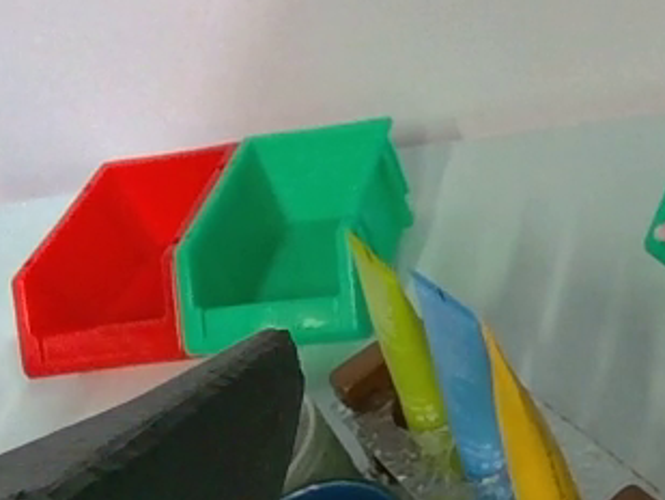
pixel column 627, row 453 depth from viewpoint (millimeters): 468
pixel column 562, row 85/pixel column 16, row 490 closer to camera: pixel column 16, row 490
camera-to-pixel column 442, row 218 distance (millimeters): 689
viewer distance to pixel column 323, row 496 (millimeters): 416
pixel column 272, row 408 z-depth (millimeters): 143
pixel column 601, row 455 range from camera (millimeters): 386
